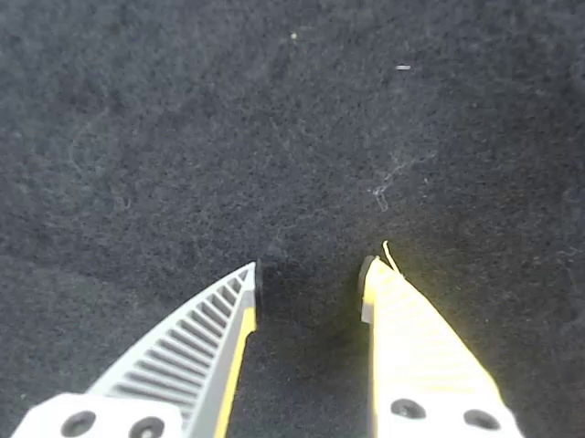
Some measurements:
Between point (280, 298) and point (203, 95), which is further from where the shot was taken?
=> point (280, 298)
Say which is nearer to the lens: point (9, 267) or point (288, 42).
=> point (288, 42)
Point (76, 218) — depth?
=> around 133mm
